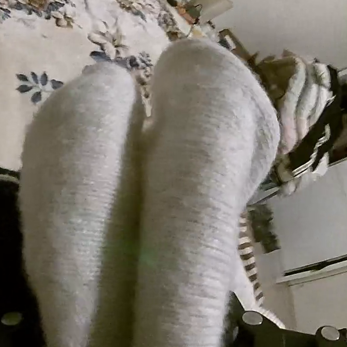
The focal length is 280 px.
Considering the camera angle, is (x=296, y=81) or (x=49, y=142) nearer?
(x=49, y=142)

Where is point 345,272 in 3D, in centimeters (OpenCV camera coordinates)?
(172.6, 90.3, 216.8)

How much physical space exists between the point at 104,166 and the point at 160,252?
2.8 centimetres

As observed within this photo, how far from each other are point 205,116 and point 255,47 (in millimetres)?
2033

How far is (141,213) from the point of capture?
0.079 meters

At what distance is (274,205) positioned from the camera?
2389 millimetres

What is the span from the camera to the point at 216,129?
78 millimetres

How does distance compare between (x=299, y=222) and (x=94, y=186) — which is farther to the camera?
(x=299, y=222)

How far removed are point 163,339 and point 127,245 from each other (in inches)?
1.12

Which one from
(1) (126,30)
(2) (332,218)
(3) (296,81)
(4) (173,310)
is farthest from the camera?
(2) (332,218)

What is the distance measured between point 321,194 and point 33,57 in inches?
92.58

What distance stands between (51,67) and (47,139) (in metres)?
0.383

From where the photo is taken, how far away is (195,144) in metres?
0.076

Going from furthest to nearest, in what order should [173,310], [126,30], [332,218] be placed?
1. [332,218]
2. [126,30]
3. [173,310]

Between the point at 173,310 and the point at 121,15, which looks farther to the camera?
the point at 121,15

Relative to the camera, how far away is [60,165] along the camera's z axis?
0.071 metres

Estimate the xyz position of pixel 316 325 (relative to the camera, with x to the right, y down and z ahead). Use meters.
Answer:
(1.537, 1.490, 2.231)

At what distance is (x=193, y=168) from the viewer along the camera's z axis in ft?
0.243

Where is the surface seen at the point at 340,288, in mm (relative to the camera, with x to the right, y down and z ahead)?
(1690, 1062, 2167)

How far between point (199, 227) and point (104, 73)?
0.187ft

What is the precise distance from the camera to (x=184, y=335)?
0.062 metres

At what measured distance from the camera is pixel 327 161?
63.97 inches

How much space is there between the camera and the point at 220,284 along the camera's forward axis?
2.78 inches
